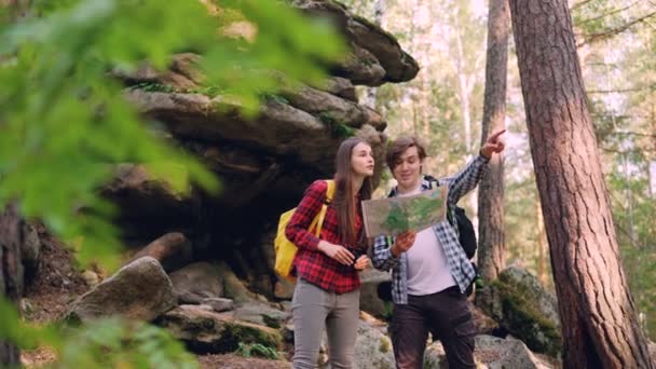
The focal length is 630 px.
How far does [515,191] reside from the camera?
96.5ft

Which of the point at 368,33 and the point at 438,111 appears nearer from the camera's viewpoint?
the point at 368,33

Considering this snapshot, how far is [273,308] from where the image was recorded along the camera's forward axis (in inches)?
365

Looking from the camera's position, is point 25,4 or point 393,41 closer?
point 25,4

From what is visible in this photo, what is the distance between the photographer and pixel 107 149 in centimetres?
73

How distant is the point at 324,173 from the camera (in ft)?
33.9

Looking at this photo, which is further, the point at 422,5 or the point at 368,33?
the point at 422,5

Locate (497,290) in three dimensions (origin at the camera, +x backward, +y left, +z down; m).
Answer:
(-8.63, -2.32, 1.45)

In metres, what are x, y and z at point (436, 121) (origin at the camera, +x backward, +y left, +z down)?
(-25.64, -4.39, -2.56)

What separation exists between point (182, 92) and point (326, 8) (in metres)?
2.81

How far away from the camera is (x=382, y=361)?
625 centimetres

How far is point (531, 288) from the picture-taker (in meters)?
8.70

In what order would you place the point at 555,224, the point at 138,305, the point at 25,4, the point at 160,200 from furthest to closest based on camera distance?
the point at 160,200 > the point at 138,305 > the point at 555,224 > the point at 25,4

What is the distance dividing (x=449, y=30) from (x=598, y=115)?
1496 cm

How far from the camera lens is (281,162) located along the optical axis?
32.3 ft

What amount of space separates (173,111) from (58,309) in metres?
2.88

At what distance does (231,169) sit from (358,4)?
11830 mm

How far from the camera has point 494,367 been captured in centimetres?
666

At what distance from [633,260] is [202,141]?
589 inches

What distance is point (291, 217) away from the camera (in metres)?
3.86

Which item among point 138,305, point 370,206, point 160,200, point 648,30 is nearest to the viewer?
point 370,206

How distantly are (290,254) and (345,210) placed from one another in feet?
1.41

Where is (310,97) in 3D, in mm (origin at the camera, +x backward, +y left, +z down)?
(-9445, 266, -1296)
